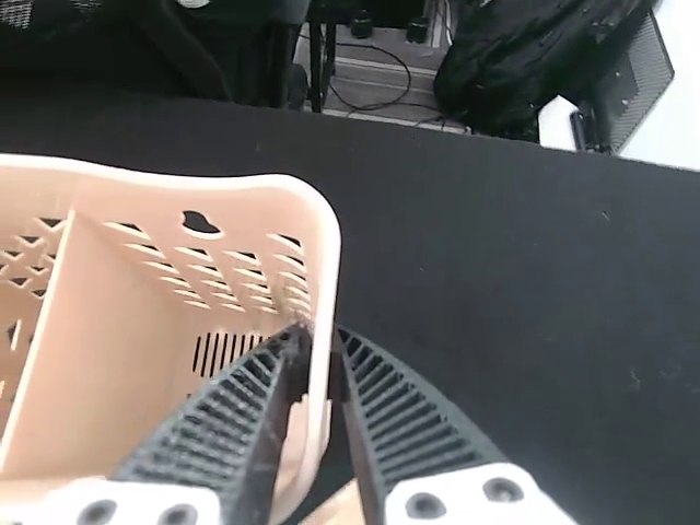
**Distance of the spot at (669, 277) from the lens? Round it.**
29 cm

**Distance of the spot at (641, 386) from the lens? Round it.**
26 cm

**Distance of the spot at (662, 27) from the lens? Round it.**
59 cm

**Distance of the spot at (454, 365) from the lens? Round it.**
27 cm

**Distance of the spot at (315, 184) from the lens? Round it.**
32 cm

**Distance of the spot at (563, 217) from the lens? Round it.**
31 cm

